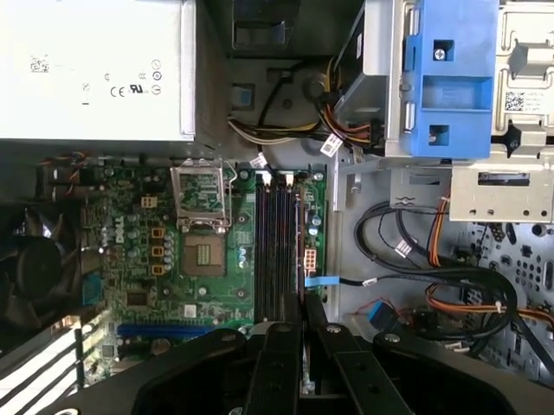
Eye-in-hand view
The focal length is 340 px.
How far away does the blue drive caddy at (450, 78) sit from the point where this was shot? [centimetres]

roughly 17.7 centimetres

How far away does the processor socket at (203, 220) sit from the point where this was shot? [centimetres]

roughly 32.9 centimetres

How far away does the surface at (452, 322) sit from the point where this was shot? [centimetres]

roughly 33.8 centimetres

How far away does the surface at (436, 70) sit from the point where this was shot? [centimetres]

roughly 17.4 centimetres

